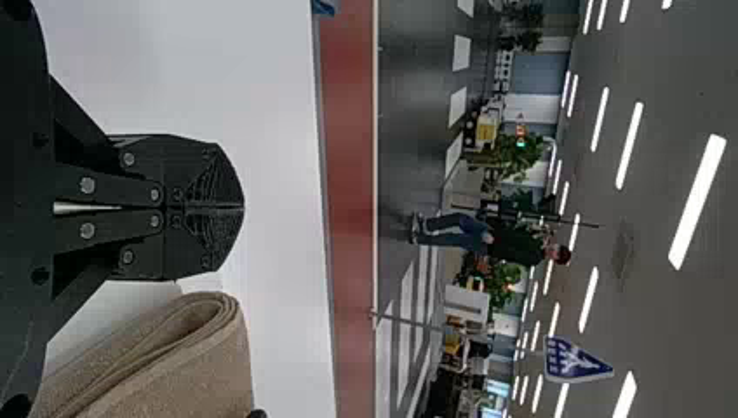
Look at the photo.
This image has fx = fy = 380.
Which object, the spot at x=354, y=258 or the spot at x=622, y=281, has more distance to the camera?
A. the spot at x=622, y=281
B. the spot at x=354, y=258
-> A
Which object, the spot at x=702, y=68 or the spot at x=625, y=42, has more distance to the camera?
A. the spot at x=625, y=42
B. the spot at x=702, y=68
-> A
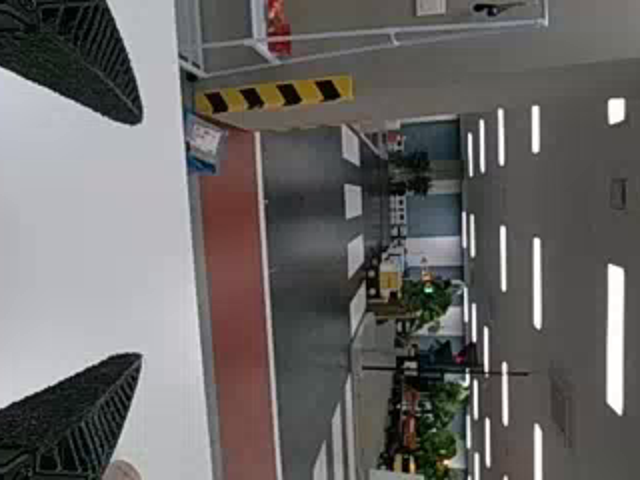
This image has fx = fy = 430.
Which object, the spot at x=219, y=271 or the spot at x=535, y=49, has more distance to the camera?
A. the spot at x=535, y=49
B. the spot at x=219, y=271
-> B
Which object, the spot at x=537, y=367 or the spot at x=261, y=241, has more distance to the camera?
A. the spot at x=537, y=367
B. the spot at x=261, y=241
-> A
